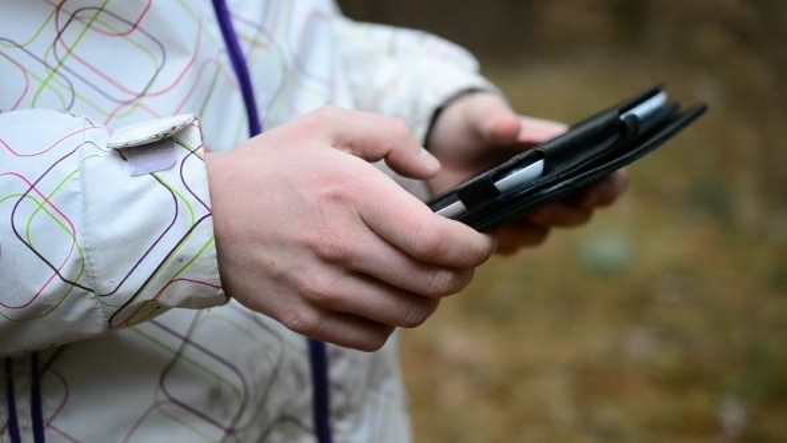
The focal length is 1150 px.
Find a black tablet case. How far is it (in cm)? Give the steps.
Position in the image: (568, 163)
Edge pixels: (435, 211), (704, 104)
Size in pixels = √((704 − 435)² + (211 − 104)²) = 289 px
True size ≈ 15.5 cm
Distance from the camera = focal length × true size ÷ size in pixels = 1150 × 15.5 ÷ 289 = 61.7 cm
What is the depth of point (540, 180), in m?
0.60
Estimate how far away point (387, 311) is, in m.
0.60
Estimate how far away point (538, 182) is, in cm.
59.5
